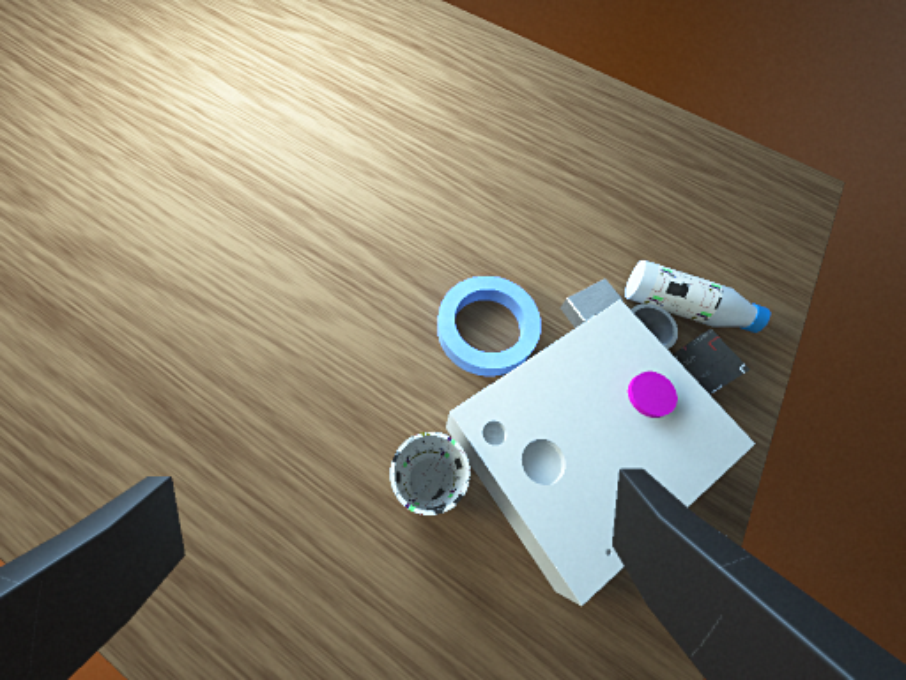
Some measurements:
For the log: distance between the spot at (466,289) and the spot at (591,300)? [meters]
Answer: 0.14 m
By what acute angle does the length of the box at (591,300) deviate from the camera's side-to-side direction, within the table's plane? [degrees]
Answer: 30 degrees
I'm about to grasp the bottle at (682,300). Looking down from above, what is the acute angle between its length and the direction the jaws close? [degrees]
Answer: 21 degrees
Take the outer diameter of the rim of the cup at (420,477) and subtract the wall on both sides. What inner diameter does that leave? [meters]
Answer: 0.06 m
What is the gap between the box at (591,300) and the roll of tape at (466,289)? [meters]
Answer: 0.04 m
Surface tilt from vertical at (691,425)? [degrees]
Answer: 90 degrees
